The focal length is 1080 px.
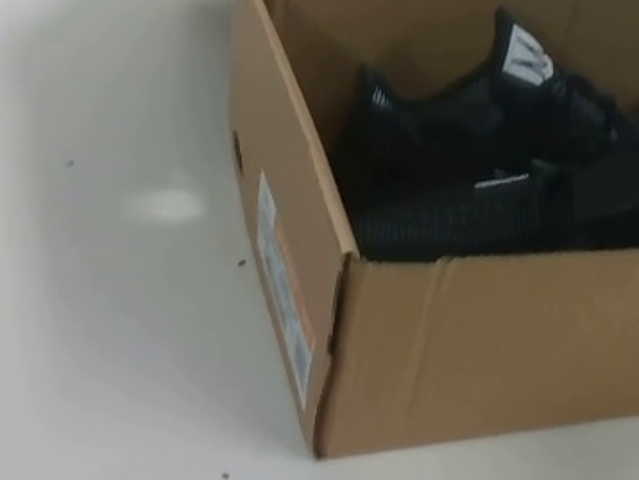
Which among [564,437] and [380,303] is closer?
[380,303]

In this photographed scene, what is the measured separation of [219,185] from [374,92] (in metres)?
0.127

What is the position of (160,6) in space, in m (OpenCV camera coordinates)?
(-0.104, -0.154, 0.729)

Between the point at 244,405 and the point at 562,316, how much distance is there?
153 mm

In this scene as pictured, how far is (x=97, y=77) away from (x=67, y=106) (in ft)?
0.109

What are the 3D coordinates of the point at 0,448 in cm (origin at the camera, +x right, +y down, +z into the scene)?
(-13.4, 8.8, 46.7)

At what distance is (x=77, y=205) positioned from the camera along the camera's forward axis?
581mm

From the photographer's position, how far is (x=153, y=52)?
2.262ft

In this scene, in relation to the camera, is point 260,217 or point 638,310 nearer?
point 638,310

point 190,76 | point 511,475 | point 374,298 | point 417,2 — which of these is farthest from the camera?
point 190,76

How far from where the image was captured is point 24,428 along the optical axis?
18.72 inches

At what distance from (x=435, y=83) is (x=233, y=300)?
17.1cm

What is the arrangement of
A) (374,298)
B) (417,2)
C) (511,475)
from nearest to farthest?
(374,298)
(511,475)
(417,2)

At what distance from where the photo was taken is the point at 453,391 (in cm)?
45.3

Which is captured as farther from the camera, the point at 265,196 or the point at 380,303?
the point at 265,196

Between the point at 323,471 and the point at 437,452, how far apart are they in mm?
53

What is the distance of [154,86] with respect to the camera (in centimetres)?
66.4

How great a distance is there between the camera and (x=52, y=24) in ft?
2.302

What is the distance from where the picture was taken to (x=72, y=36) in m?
0.694

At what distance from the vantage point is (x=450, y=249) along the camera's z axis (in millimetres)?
507

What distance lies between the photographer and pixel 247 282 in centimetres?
55.1

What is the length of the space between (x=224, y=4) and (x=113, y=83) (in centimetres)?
11.6

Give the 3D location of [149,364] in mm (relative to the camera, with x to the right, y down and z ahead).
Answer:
(-79, 58, 507)
